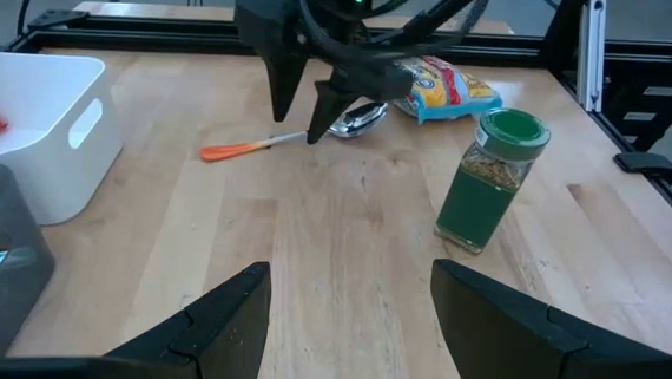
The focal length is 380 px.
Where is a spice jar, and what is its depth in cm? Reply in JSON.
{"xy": [513, 135], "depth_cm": 24.5}
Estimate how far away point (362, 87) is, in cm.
29.7
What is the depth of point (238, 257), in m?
0.295
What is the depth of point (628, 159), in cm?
39.4
